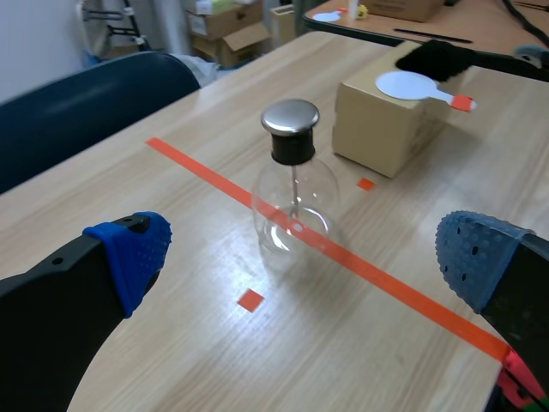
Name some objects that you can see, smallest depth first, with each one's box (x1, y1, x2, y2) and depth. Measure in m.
1. clear glass bottle: [252, 100, 339, 254]; 0.314 m
2. white paper paddle: [376, 71, 477, 112]; 0.400 m
3. brown cardboard box: [332, 42, 463, 177]; 0.413 m
4. dark blue chair: [0, 52, 199, 194]; 0.521 m
5. brown cardboard box: [270, 4, 296, 48]; 1.855 m
6. brown cardboard box: [101, 45, 140, 60]; 1.975 m
7. brown cardboard box: [185, 0, 262, 40]; 2.081 m
8. brown cardboard box: [192, 22, 269, 68]; 2.108 m

